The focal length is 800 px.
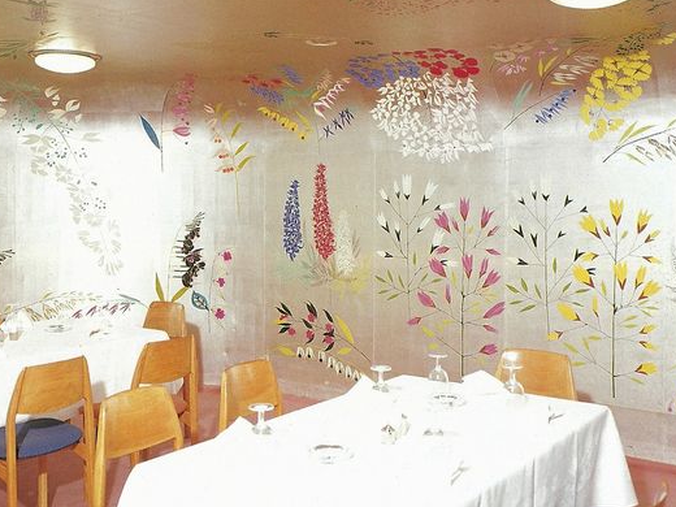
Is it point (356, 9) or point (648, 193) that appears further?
point (648, 193)

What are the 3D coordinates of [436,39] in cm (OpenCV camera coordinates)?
(58, -127, 478)

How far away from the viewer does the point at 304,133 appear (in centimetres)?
621

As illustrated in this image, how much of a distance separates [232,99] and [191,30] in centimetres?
187

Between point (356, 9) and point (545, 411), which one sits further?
point (356, 9)

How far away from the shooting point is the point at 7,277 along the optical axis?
6036mm

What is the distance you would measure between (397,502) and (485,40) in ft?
10.9

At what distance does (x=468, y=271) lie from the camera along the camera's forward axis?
18.0ft

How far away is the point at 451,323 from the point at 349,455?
3175 mm

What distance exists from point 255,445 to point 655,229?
3131 millimetres

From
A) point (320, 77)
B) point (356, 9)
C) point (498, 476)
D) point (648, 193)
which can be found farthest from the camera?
point (320, 77)

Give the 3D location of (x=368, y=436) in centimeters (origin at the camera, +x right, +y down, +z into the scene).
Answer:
(11, 63, 277)

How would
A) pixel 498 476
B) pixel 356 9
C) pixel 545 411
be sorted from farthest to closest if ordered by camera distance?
pixel 356 9
pixel 545 411
pixel 498 476

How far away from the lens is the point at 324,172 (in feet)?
20.1

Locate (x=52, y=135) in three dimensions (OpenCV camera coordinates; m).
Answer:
(-2.26, -0.93, 6.22)

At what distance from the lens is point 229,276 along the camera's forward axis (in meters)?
6.68

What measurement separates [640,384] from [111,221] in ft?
13.6

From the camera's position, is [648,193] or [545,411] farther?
[648,193]

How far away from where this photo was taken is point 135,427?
110 inches

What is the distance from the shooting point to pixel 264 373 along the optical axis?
341cm

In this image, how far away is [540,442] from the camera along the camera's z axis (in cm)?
274

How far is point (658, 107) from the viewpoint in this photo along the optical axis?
470cm

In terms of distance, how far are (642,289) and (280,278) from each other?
2790 mm
